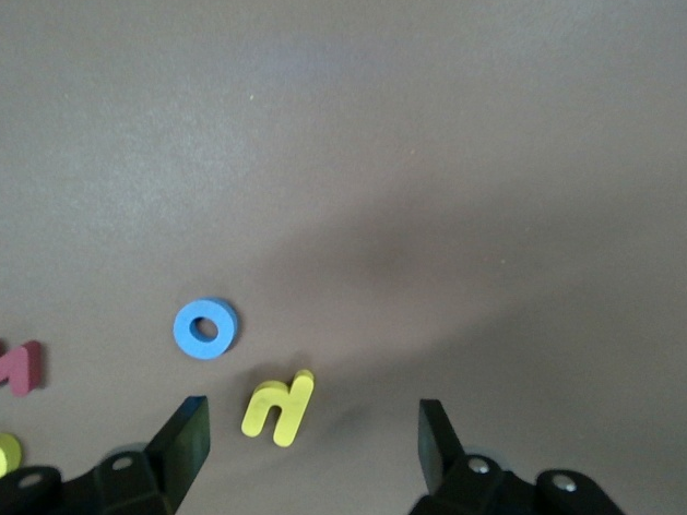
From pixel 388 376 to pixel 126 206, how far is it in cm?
13.2

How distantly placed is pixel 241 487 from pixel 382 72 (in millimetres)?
190

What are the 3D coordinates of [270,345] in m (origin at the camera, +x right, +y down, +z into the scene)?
(-0.032, 0.038, 0.182)

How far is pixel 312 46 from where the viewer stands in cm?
16.7

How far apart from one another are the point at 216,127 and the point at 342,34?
0.204ft

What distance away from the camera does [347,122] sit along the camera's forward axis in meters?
0.171

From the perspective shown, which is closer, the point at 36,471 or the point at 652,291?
the point at 36,471

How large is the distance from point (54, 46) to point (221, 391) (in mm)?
154

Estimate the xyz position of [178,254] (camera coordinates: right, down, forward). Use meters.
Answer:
(-0.069, -0.001, 0.176)

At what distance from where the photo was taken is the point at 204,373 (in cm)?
18.3

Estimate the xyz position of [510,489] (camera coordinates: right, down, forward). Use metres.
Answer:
(0.042, 0.058, 0.105)

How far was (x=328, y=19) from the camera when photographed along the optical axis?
0.166 meters

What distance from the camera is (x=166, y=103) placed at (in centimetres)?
16.8

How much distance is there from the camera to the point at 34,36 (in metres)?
0.163

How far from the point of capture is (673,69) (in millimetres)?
173

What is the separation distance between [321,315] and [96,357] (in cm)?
9.8

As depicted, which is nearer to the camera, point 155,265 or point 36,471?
point 36,471

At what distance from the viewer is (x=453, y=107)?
17.2 centimetres

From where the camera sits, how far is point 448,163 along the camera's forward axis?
0.573 feet

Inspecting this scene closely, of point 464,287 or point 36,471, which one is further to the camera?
point 464,287

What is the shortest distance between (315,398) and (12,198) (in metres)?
0.150
